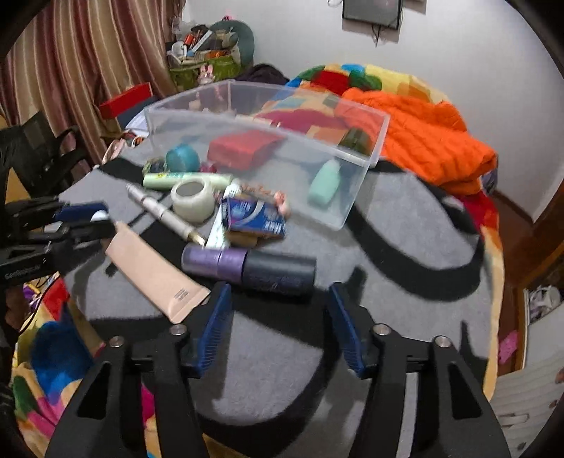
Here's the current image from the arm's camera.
The estimated depth of the mint bottle at (x=324, y=183) from the camera is 0.160 meters.
As the crow flies, the red box at (x=243, y=148) to the mint bottle at (x=324, y=183) is 0.075 meters.
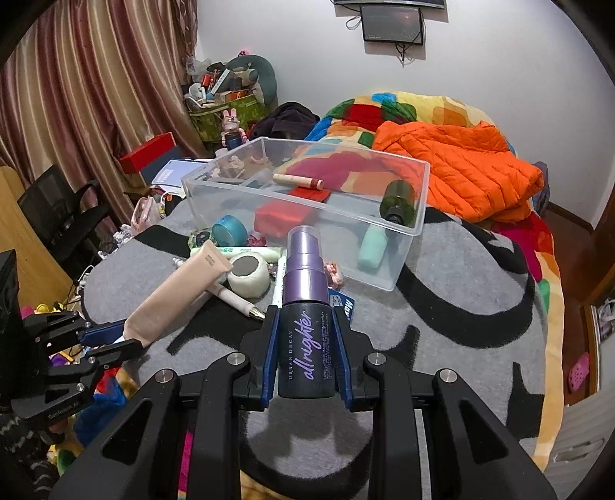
The estimated depth of the purple spray bottle at (x=305, y=303) from the camera is 0.105 meters.
As the crow flies, the spot at (x=359, y=389) to the purple spray bottle at (x=305, y=303) is 0.047 meters.
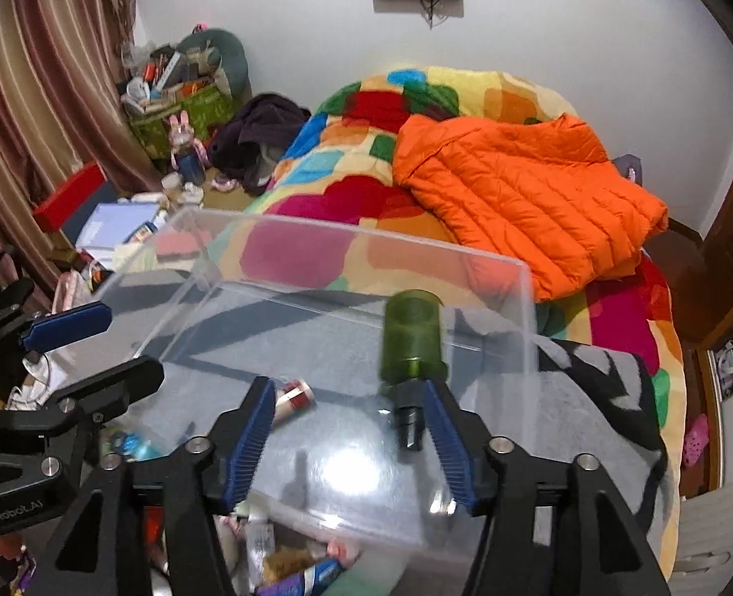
The estimated depth of the orange puffer jacket at (x=519, y=185) from the camera is 0.391 meters.
As the crow flies, the beige tube at (x=292, y=402) to the spot at (x=376, y=427) is 0.054 meters.
